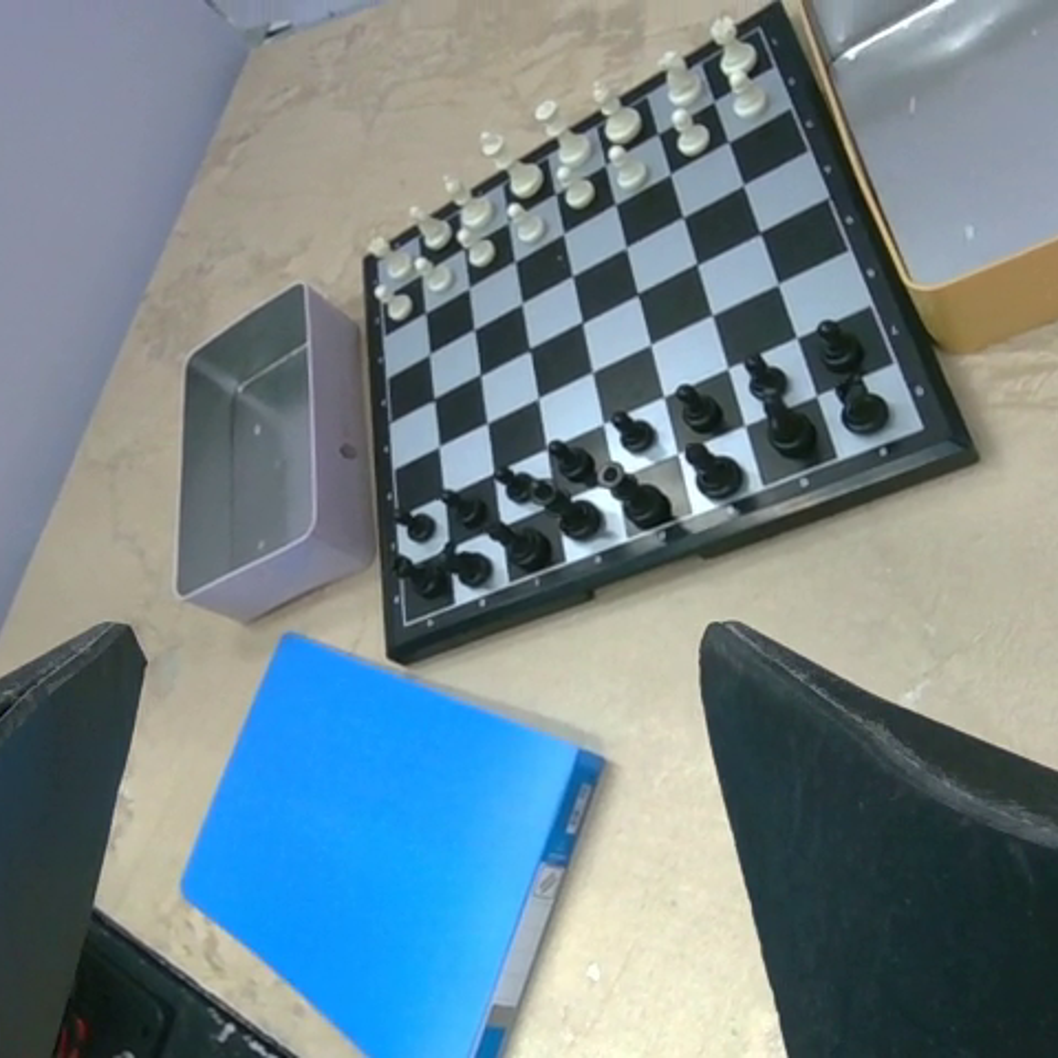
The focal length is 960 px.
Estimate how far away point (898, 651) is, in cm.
36.0
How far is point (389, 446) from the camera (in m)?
0.548
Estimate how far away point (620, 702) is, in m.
0.423
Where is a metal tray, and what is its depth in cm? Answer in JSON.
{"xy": [1037, 109], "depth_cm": 40.0}
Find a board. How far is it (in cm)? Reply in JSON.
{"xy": [686, 276], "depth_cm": 46.2}
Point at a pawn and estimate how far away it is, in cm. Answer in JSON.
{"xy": [693, 133], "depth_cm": 48.5}
